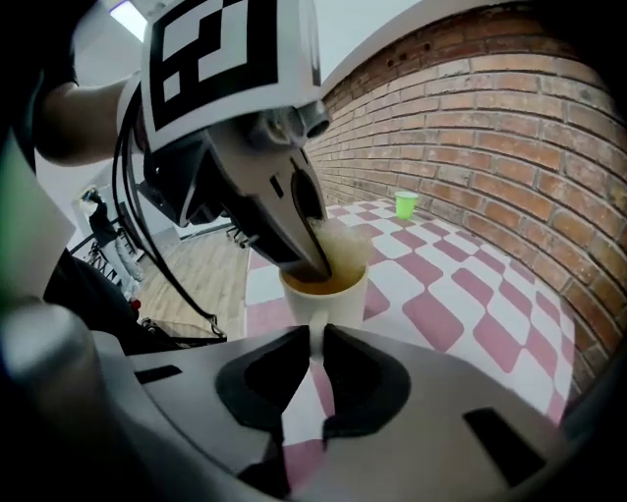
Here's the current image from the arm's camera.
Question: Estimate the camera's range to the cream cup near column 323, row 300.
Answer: 103 millimeters

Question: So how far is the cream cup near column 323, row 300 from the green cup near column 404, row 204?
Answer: 466 millimeters

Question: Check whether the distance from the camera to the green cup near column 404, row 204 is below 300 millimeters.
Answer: No

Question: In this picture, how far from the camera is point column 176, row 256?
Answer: 2159 millimeters

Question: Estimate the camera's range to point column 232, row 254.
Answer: 1990 millimeters

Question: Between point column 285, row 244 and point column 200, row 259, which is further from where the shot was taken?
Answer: Point column 200, row 259

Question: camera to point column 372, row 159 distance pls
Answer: 682 millimeters

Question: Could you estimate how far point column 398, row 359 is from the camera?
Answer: 43 millimeters

